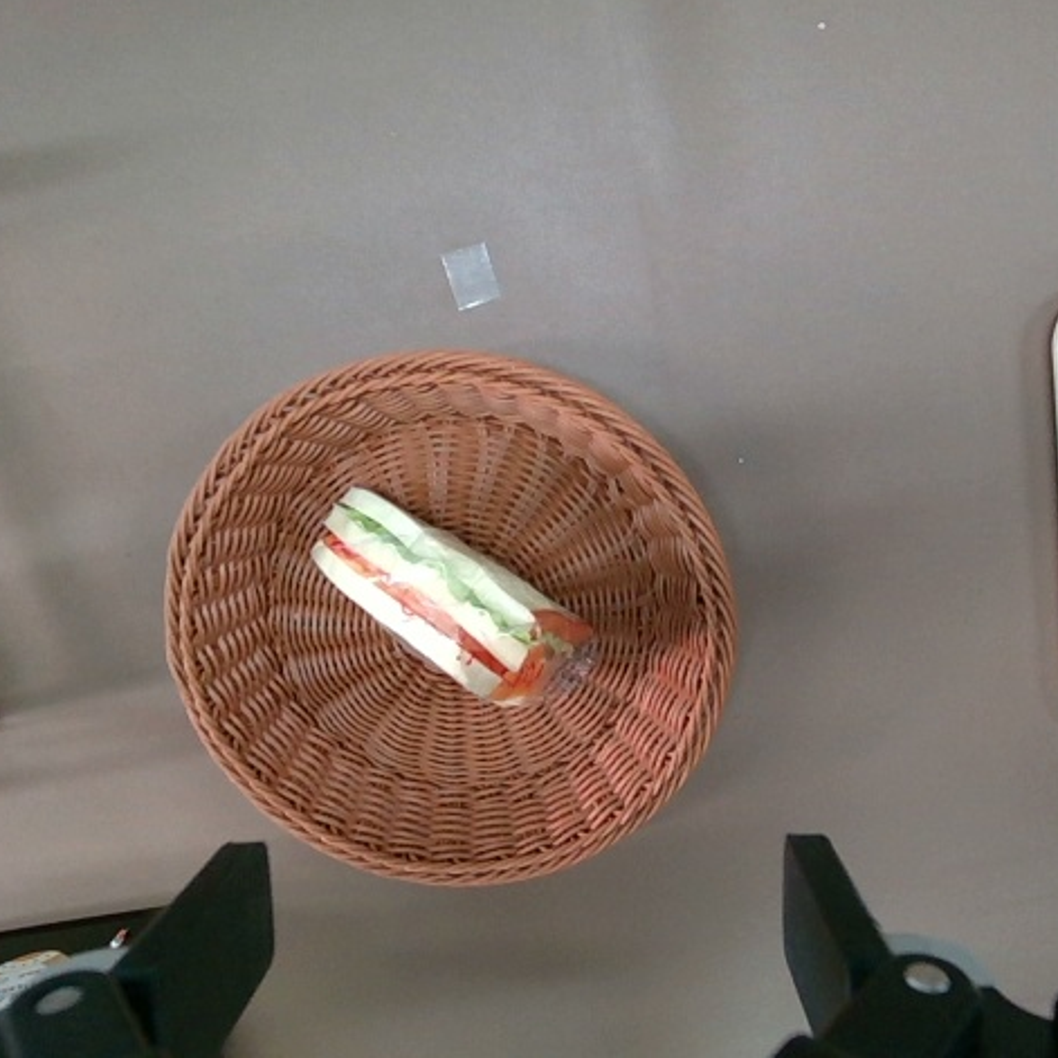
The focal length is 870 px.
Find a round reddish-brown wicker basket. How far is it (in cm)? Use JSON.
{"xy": [311, 744], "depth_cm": 50.3}
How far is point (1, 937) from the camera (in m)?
0.55
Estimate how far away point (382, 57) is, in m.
0.44
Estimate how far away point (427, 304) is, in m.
0.47
